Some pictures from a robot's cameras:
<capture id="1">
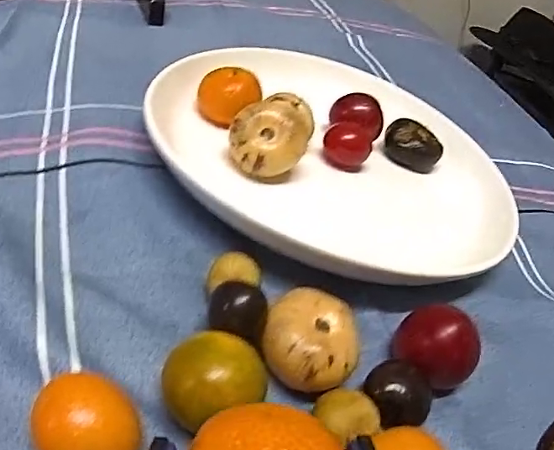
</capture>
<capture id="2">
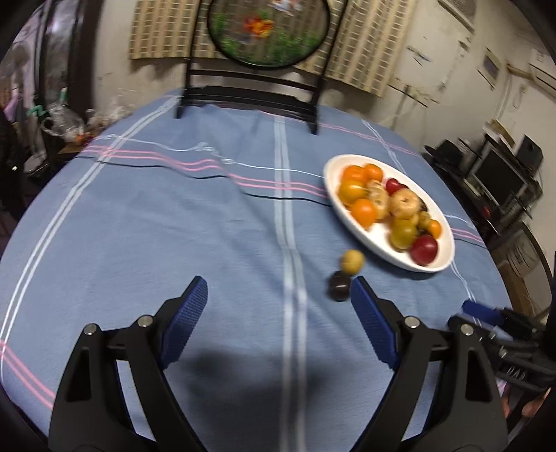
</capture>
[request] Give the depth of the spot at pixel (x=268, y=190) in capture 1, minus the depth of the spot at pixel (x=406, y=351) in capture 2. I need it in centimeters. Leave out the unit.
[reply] 25.6
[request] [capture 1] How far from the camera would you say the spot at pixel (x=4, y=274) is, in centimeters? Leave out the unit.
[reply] 20.6
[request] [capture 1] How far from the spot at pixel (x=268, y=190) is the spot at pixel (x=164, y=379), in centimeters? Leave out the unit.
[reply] 15.9
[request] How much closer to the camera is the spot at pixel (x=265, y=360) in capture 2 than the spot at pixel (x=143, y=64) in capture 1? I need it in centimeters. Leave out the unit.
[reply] 27.2
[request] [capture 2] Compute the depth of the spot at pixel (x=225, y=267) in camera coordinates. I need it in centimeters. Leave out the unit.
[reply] 19.9
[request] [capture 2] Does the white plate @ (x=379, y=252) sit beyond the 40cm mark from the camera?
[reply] no
